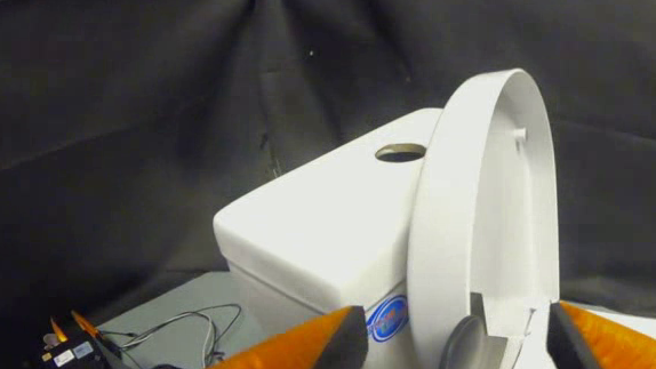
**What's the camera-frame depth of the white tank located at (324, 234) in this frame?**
Close to 203 millimeters.

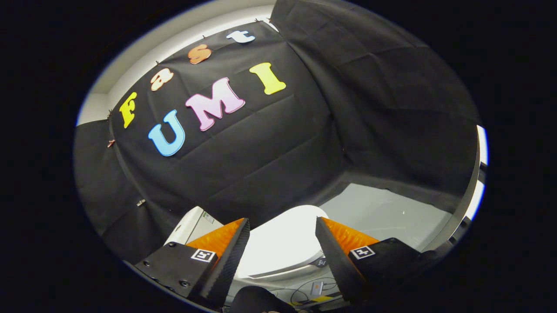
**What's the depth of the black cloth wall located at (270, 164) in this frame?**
Close to 946 millimeters.

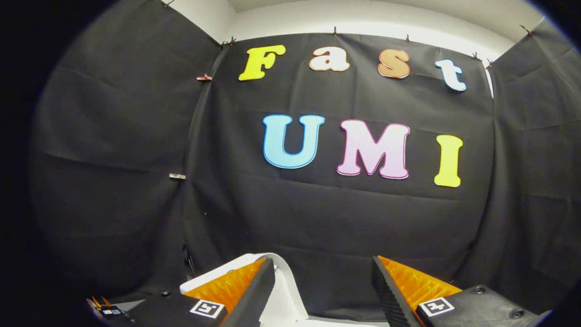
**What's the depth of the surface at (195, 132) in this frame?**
Close to 1209 millimeters.

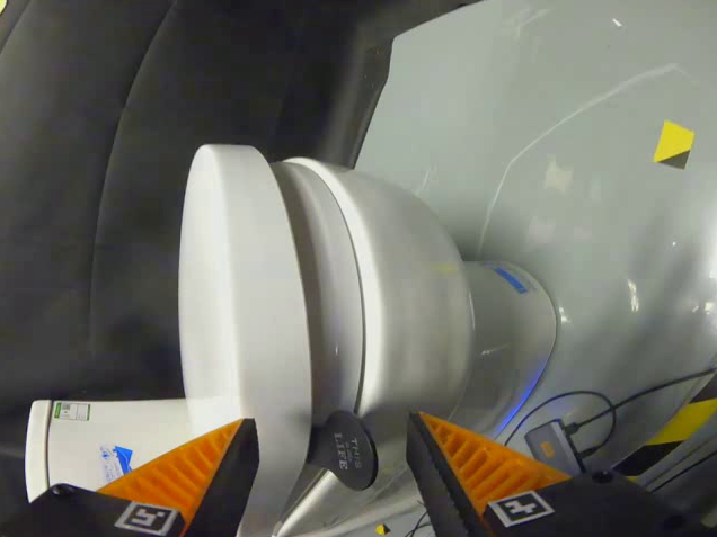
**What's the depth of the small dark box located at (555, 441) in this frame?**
Close to 324 millimeters.

